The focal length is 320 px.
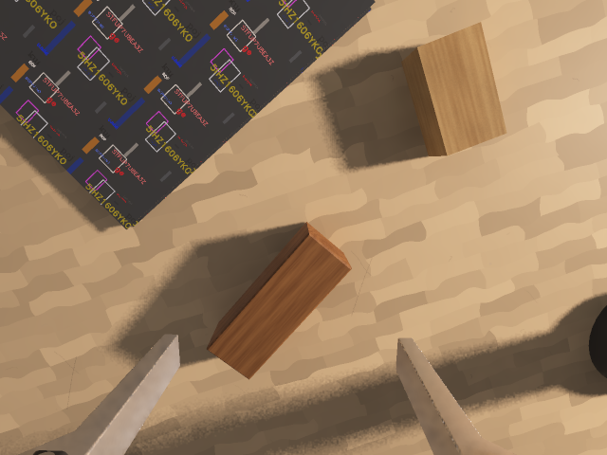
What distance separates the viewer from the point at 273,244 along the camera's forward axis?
0.23 m

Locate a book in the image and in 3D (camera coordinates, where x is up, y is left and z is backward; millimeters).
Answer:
(153, 81), at (89, 92, -195)

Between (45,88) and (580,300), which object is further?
(580,300)

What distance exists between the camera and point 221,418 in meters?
0.26

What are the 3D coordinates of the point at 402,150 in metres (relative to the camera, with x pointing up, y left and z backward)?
(0.053, -0.068, -0.218)

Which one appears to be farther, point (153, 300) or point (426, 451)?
point (426, 451)

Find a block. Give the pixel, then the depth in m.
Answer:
(279, 300), 0.199 m

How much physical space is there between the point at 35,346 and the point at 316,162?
0.818 feet

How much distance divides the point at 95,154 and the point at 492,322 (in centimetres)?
30.6

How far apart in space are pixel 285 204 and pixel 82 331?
0.588 feet

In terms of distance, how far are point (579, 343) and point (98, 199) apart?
372mm

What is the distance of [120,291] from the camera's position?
23.3 centimetres

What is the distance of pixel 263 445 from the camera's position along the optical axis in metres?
0.26

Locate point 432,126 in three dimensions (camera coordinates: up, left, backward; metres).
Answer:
(0.062, -0.080, -0.197)

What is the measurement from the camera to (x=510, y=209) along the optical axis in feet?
0.75

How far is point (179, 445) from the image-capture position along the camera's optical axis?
0.26 m

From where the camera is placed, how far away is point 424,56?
0.18m

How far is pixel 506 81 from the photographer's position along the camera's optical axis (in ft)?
0.69
